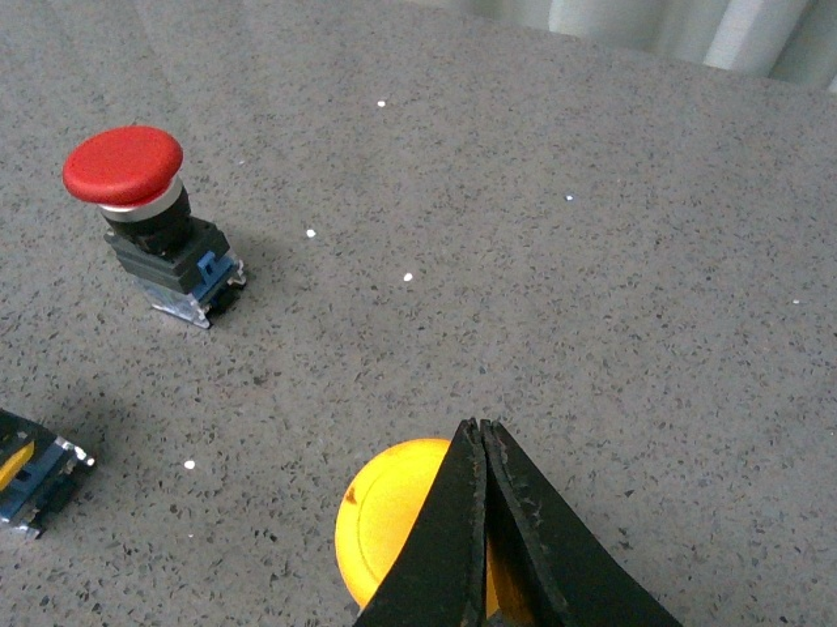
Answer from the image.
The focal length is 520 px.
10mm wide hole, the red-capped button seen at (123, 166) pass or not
nope
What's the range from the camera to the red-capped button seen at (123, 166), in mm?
about 169mm
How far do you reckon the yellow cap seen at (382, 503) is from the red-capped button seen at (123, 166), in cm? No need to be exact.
about 14cm
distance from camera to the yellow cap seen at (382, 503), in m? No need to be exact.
about 0.10m
